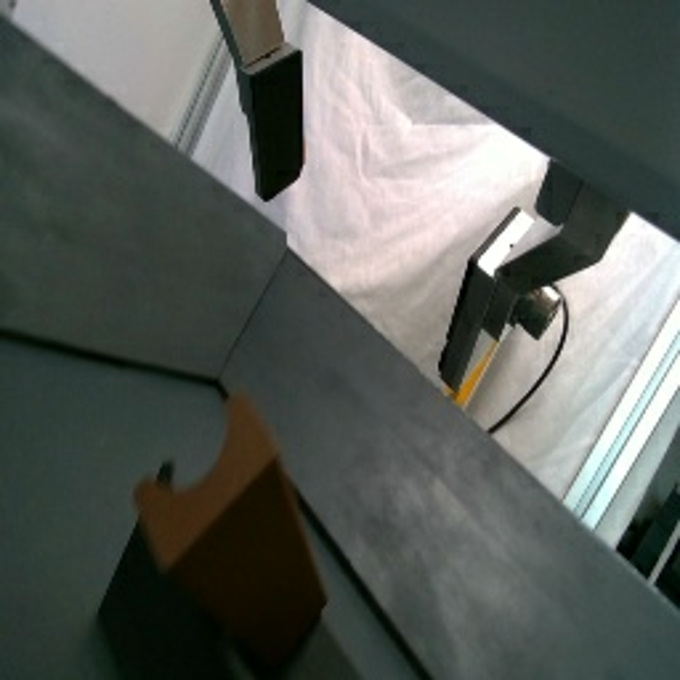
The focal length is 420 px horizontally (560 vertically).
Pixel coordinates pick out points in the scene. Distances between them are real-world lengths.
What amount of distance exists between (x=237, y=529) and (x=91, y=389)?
268 millimetres

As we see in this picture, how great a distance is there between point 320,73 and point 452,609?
73.7 centimetres

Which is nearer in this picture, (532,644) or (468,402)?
(532,644)

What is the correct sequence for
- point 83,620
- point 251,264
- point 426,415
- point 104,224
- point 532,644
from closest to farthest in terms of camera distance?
1. point 83,620
2. point 532,644
3. point 104,224
4. point 426,415
5. point 251,264

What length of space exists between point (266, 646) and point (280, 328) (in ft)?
1.216

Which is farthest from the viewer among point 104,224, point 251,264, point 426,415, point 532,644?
point 251,264

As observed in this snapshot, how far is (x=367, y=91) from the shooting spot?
757 mm

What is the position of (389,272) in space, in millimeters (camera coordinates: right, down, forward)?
(89, -82, 649)

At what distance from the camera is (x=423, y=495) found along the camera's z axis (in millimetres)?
430

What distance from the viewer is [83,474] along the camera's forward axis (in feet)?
0.922

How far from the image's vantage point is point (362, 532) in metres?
0.405

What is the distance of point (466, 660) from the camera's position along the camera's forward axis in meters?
0.347

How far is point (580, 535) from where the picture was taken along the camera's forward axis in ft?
1.337

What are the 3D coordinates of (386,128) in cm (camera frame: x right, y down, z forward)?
(9.5, -27.9, 72.1)

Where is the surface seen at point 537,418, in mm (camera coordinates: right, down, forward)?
(267, 74, 538)

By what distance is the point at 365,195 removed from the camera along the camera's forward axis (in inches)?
27.75

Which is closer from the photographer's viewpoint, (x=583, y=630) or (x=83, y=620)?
(x=83, y=620)

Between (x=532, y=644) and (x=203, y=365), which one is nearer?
(x=532, y=644)

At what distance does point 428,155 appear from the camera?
26.31 inches

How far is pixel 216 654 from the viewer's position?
0.174 meters

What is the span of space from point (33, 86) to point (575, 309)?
0.617 m

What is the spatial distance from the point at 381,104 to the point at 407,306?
300 millimetres

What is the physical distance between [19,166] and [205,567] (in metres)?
0.344
